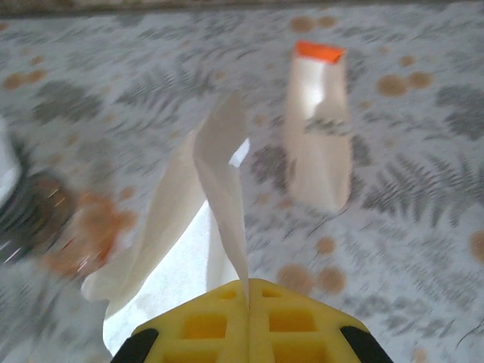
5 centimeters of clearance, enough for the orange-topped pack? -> no
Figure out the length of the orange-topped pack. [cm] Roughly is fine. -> 18 centimeters
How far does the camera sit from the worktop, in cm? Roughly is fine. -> 34 centimeters
